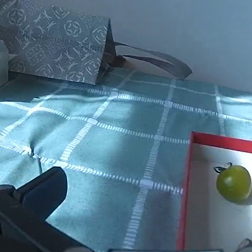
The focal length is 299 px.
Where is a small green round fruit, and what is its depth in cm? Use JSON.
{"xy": [233, 182], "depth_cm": 26.4}
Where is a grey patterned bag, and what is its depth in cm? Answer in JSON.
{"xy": [51, 42], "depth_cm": 48.3}
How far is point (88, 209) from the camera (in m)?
0.234
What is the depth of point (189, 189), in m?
0.281
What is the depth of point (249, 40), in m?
0.730
